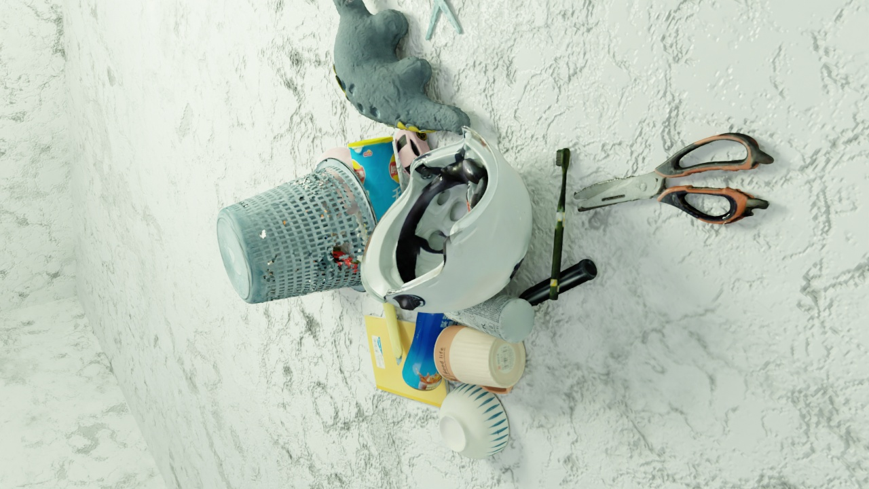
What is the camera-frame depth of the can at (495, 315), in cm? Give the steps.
Edge pixels: (448, 312), (523, 340)
Actual size across the line of sight ≈ 10.8 cm
Size in the image = sqrt((523 - 448)^2 + (340 - 312)^2) = 80 px
Focal length ≈ 620 px
Depth = focal length * actual size / size in the image = 620 * 10.8 / 80 = 83.7 cm
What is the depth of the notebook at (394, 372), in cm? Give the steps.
Edge pixels: (373, 315), (422, 402)
Actual size across the line of sight ≈ 17.3 cm
Size in the image = sqrt((422 - 373)^2 + (402 - 315)^2) = 100 px
Depth = focal length * actual size / size in the image = 620 * 17.3 / 100 = 107.3 cm
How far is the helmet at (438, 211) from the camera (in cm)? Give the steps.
Edge pixels: (476, 133), (384, 302)
Actual size across the line of sight ≈ 24.9 cm
Size in the image = sqrt((476 - 384)^2 + (302 - 133)^2) = 192 px
Depth = focal length * actual size / size in the image = 620 * 24.9 / 192 = 80.4 cm
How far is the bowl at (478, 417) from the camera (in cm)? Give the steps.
Edge pixels: (474, 385), (474, 459)
Actual size across the line of sight ≈ 11.2 cm
Size in the image = 459 - 385 = 74 px
Depth = focal length * actual size / size in the image = 620 * 11.2 / 74 = 93.8 cm
